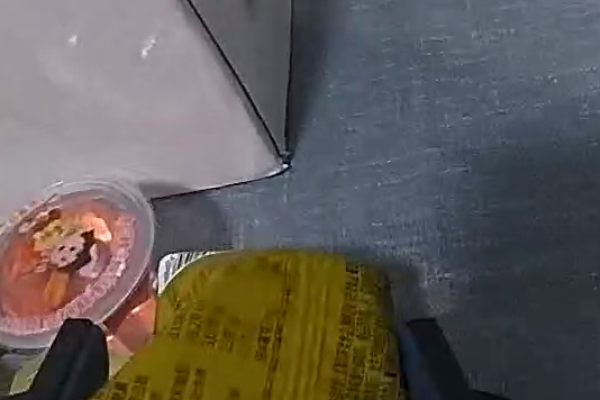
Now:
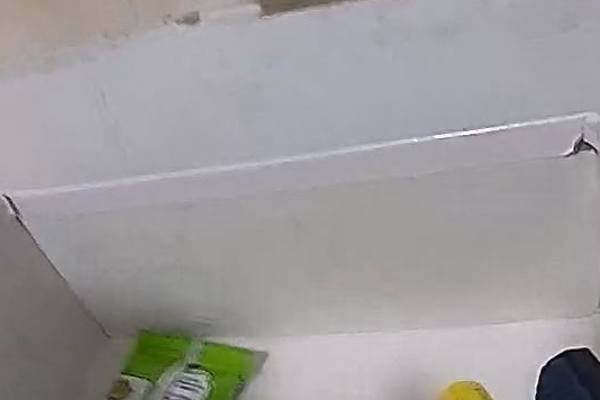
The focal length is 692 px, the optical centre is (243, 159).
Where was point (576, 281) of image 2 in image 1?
out of view
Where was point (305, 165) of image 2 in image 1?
out of view
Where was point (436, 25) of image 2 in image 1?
out of view
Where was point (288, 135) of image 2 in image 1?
out of view
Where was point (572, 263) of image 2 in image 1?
out of view
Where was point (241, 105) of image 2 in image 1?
out of view
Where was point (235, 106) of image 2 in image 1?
out of view
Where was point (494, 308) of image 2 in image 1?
out of view
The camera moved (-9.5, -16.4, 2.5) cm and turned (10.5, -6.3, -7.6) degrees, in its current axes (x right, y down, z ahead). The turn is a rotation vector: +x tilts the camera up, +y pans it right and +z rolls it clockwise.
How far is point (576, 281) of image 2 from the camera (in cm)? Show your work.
Match in image 1: out of view, so can't triangulate
Depth: about 27.3 cm
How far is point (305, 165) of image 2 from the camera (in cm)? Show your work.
Match in image 1: out of view, so can't triangulate
Depth: about 27.4 cm
